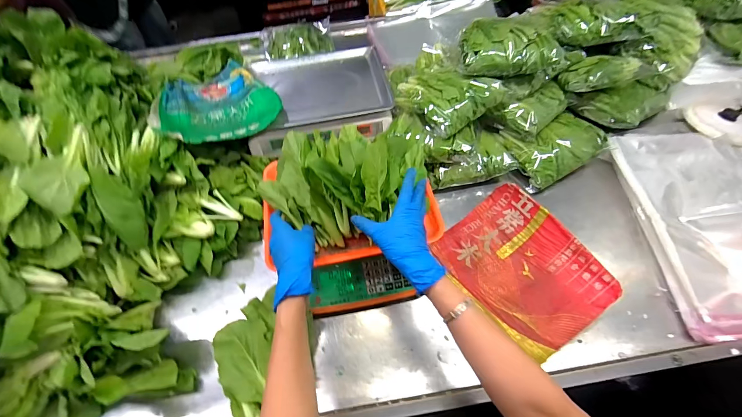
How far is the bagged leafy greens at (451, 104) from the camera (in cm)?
69.6
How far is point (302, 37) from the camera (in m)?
0.94
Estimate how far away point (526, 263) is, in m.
0.56
